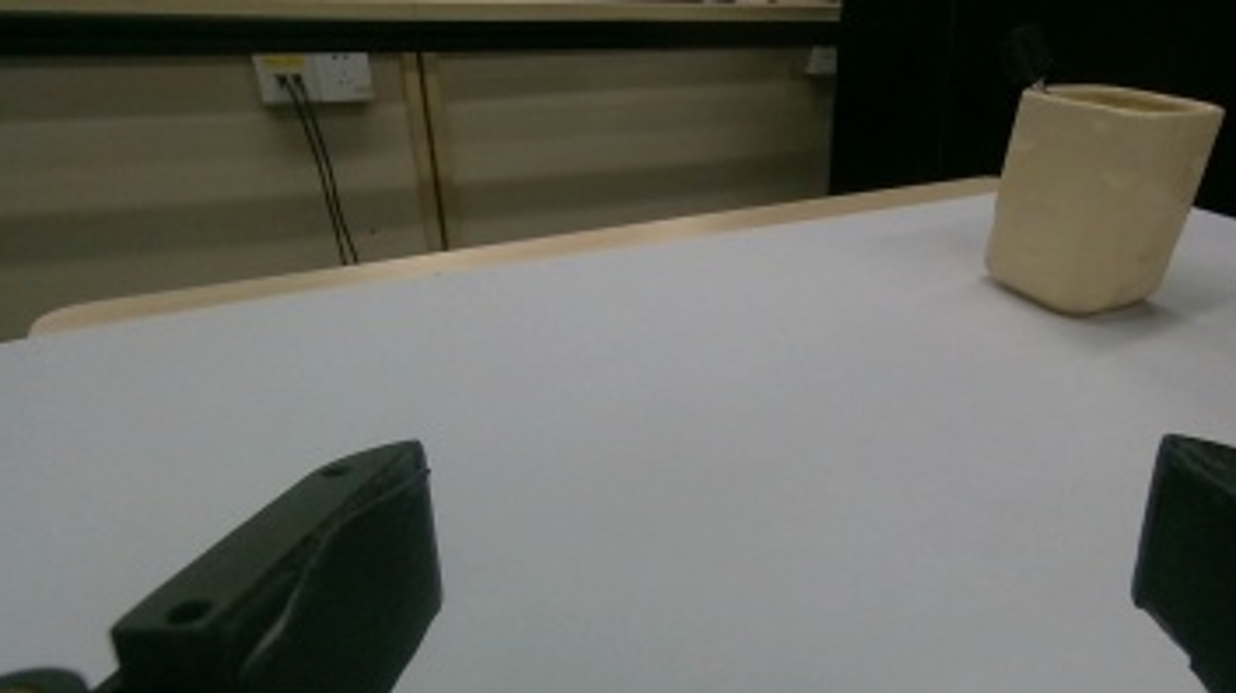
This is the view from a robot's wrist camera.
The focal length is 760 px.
> Does the cup measure wider than 4 cm across?
Yes
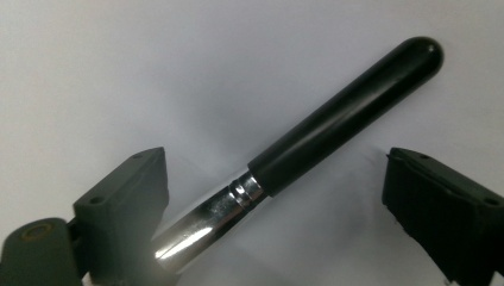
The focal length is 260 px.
> Does the black handle measure wider than 3 cm across?
No
